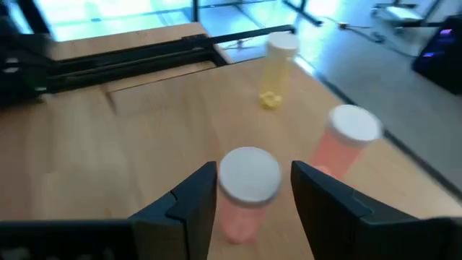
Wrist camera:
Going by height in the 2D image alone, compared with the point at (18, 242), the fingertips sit higher.
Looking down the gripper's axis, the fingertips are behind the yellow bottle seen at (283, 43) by 8.6 cm.
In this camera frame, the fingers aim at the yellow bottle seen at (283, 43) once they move up.
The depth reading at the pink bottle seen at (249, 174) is 9.6 cm.
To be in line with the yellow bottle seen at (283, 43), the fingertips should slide 2.4 cm right.
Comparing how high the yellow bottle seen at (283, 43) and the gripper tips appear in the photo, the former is higher.
